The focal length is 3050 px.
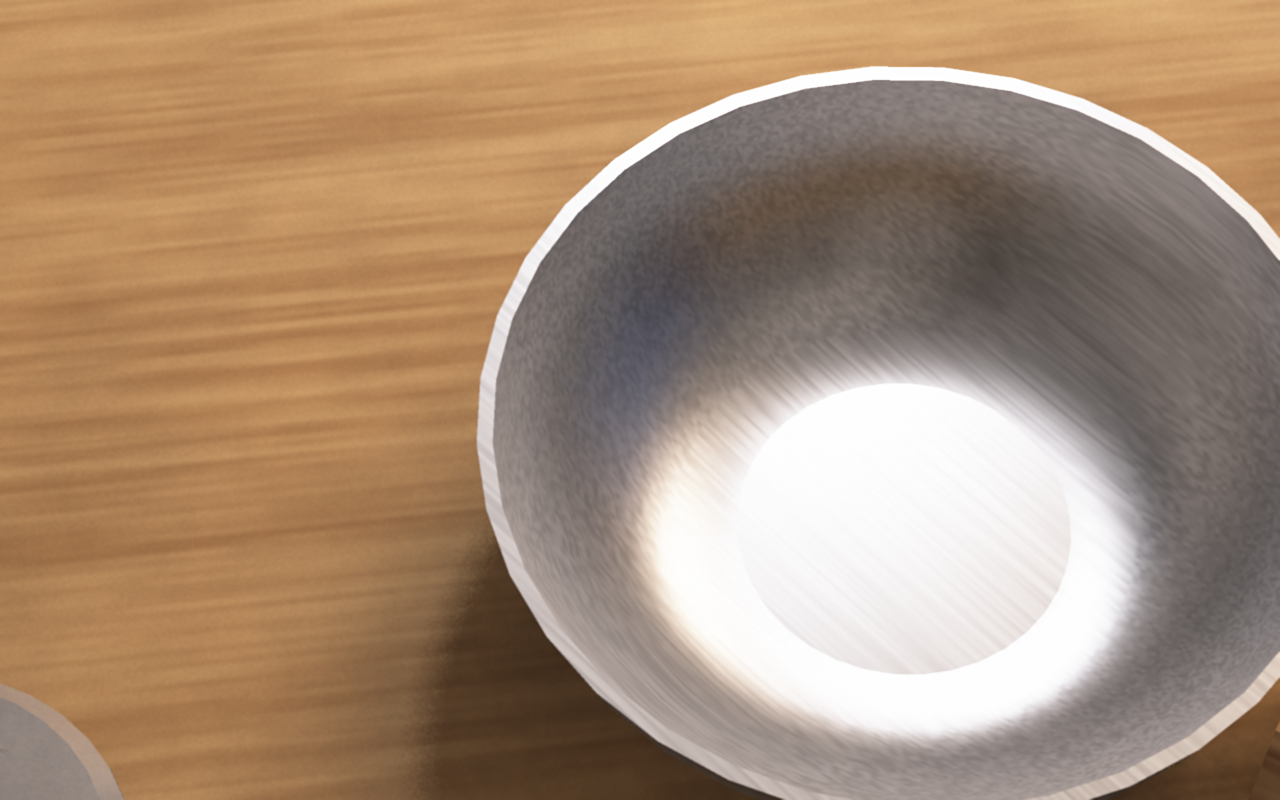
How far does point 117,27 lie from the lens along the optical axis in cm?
69.8

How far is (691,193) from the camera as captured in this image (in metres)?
0.632

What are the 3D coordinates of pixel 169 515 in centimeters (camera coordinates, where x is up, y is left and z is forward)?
(-2.4, 9.7, 63.0)

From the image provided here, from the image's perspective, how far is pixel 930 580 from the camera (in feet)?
2.020

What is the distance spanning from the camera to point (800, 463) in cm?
63.0

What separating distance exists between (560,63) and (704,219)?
0.074m

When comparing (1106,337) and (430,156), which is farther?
(430,156)

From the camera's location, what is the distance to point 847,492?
0.627m

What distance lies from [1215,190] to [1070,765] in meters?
0.122

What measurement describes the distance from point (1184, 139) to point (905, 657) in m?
0.147

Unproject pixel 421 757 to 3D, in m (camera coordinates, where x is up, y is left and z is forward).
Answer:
(-0.070, 0.043, 0.601)

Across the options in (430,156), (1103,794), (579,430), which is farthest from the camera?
(430,156)

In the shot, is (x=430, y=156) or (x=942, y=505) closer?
(x=942, y=505)

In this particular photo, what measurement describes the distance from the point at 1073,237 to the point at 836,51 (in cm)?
8.5

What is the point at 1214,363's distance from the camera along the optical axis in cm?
62.1

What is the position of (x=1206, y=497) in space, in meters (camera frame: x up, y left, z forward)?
(-0.020, -0.114, 0.614)

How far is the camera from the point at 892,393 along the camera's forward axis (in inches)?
25.16

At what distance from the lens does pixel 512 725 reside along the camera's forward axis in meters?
0.604

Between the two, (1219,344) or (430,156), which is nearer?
(1219,344)

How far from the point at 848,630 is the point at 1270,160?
154 millimetres

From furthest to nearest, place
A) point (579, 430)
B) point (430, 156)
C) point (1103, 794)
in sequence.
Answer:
point (430, 156)
point (579, 430)
point (1103, 794)

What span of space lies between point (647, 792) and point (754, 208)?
127 millimetres

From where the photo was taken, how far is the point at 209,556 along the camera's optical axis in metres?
0.625
